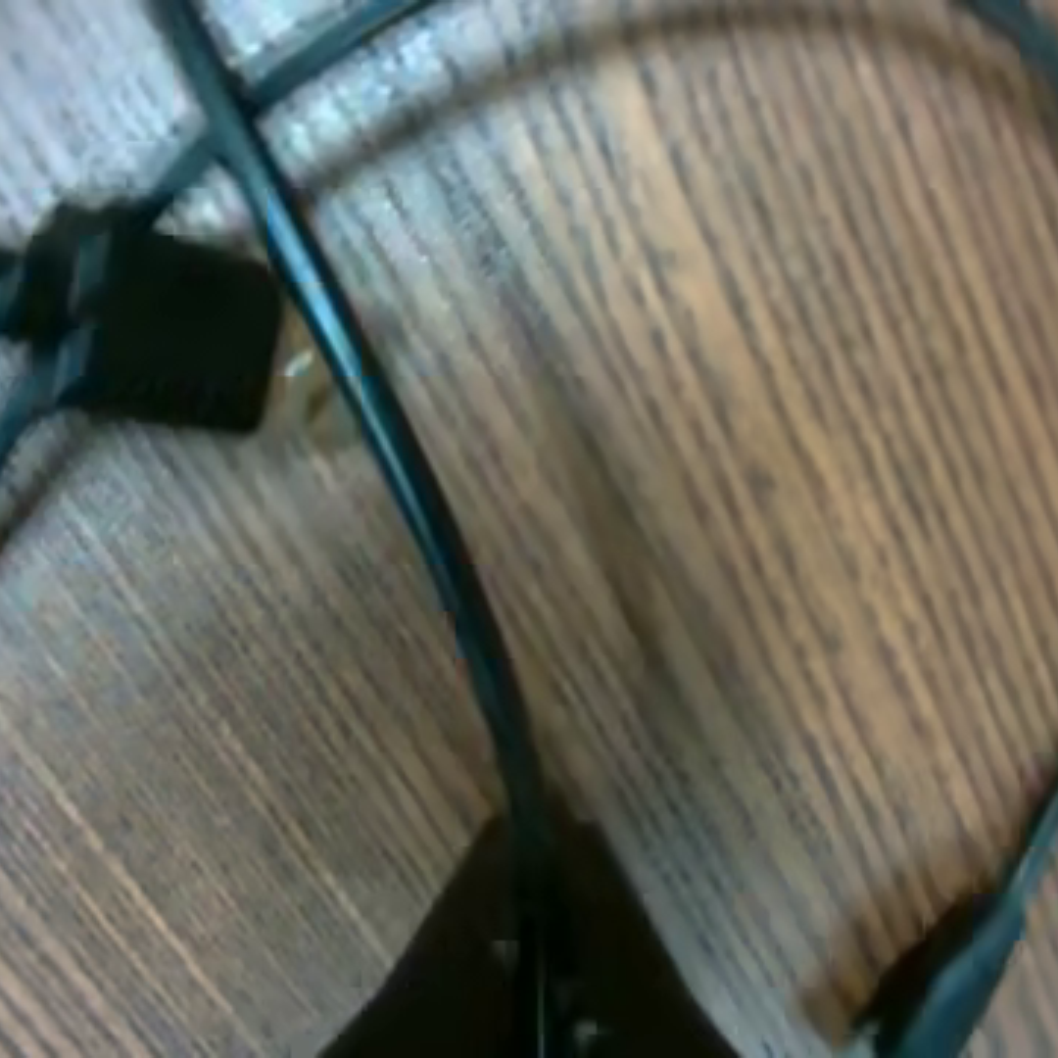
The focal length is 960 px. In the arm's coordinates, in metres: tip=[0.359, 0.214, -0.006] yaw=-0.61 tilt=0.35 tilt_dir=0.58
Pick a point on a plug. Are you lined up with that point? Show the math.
Plug: at (924, 1012)
Where the gripper would land: (534, 841)
Offset right in the image ~ 0.044 m
Offset up in the image ~ -0.021 m
Image right, in the arm's axes = (cos(yaw), sin(yaw)) = (cos(-0.61), sin(-0.61)) = (0.820, -0.573)
Image up, in the arm's axes = (-sin(yaw), cos(yaw)) = (0.573, 0.820)
Move = offset right * image right + offset up * image up = 0.044 * (0.820, -0.573) + (-0.021) * (0.573, 0.820) = (0.024, -0.042) m
New position = tip + move = (0.359, 0.214) + (0.024, -0.042) = (0.383, 0.172) m
Length of the move = sqrt(0.024**2 + (-0.042)**2) = 0.048 m
Lined up (within 0.02 m)? 0.048 >= 0.02, so no
